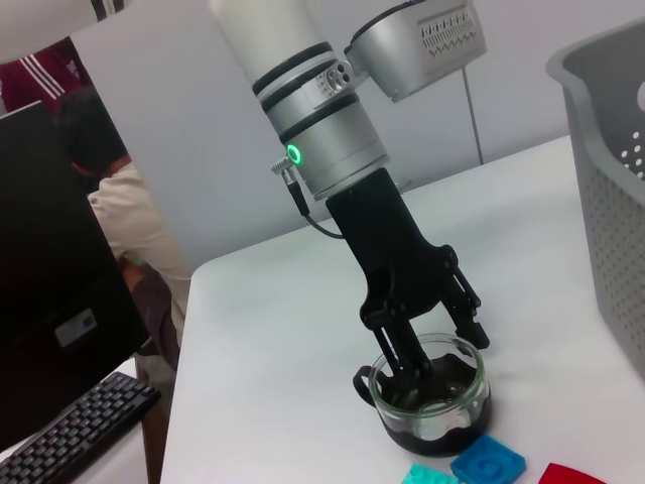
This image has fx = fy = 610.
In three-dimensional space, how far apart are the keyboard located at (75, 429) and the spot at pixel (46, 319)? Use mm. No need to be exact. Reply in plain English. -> distance from the keyboard located at (75, 429) to the spot at pixel (46, 319) is roughly 194 millimetres
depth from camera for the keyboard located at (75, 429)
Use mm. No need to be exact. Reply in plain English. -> Seen from the camera, the keyboard located at (75, 429) lies at a depth of 830 millimetres.
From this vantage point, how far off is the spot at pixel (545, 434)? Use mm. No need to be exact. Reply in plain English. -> The estimated depth of the spot at pixel (545, 434) from the camera is 381 millimetres.
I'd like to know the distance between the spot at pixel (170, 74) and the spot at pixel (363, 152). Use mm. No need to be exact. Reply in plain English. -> The direct distance between the spot at pixel (170, 74) and the spot at pixel (363, 152) works out to 370 millimetres.
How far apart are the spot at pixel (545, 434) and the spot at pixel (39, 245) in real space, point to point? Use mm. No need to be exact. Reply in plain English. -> As the crow flies, the spot at pixel (545, 434) to the spot at pixel (39, 245) is 565 millimetres.
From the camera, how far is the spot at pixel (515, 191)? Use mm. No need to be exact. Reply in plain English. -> From the lens, the spot at pixel (515, 191) is about 649 millimetres away.
